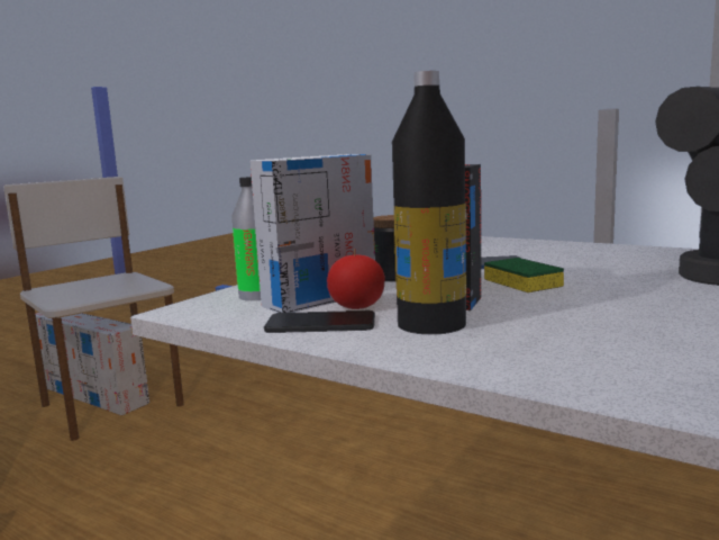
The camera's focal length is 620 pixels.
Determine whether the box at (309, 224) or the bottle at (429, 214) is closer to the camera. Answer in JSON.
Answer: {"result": "bottle"}
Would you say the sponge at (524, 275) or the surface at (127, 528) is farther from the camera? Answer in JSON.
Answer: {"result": "surface at (127, 528)"}
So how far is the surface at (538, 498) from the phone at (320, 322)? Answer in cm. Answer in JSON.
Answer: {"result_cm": 113.7}
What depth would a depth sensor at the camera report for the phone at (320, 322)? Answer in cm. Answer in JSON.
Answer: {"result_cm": 79.8}
